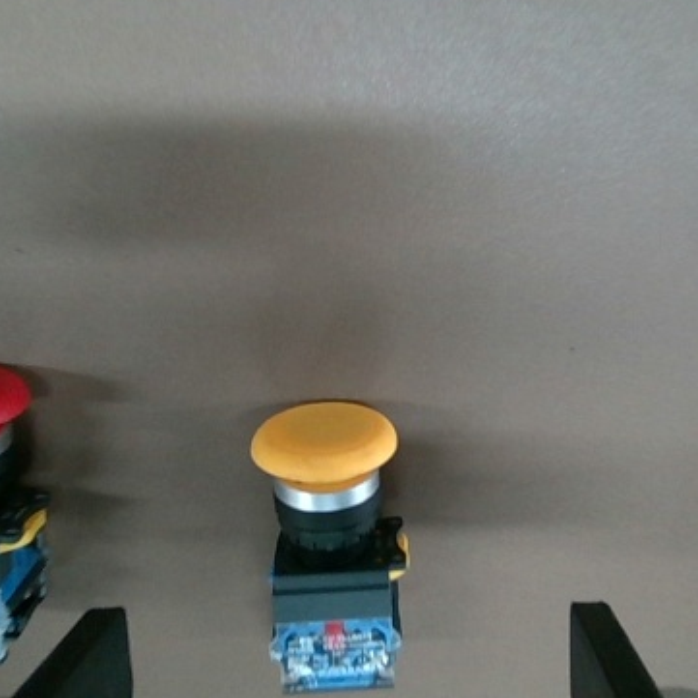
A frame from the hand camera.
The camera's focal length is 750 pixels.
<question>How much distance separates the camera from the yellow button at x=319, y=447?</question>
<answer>0.20 m.</answer>
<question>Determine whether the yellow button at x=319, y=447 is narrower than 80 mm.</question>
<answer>Yes.</answer>
